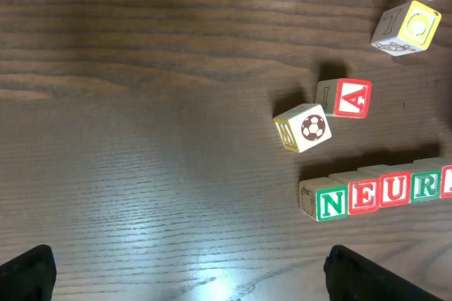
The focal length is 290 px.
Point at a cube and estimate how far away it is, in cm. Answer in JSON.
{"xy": [408, 26], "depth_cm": 22.7}
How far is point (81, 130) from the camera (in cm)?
23.9
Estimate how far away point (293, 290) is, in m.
0.291
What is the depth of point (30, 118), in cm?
23.3
